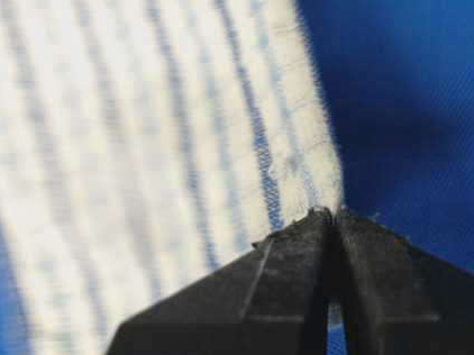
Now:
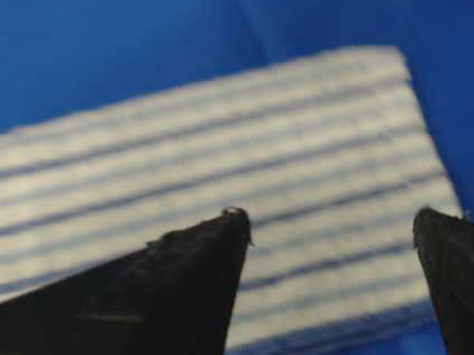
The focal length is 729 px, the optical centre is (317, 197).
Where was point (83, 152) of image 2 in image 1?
out of view
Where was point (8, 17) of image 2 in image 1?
out of view
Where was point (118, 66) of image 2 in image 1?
out of view
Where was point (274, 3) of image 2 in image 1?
out of view
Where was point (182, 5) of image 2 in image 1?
out of view
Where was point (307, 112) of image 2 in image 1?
out of view
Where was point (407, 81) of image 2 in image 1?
out of view
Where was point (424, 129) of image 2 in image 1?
out of view
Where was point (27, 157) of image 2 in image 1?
out of view
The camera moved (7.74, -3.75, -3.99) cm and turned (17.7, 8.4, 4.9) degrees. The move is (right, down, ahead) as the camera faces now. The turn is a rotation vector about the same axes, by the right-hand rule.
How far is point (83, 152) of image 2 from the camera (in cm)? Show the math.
Match in image 1: out of view, so can't triangulate
Estimated depth ≈ 32.7 cm
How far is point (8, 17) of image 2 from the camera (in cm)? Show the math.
Match in image 1: out of view, so can't triangulate
Estimated depth ≈ 37.4 cm
